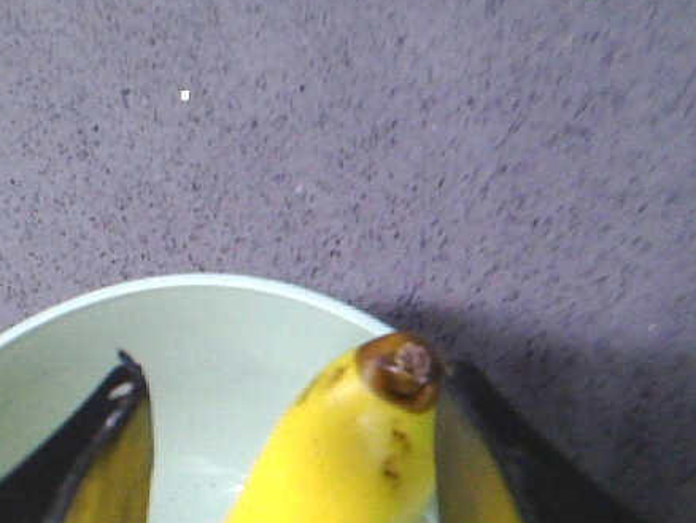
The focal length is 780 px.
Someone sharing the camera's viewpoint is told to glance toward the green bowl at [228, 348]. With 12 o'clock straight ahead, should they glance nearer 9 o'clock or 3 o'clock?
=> 9 o'clock
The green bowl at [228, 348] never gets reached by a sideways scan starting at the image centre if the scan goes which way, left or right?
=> Right
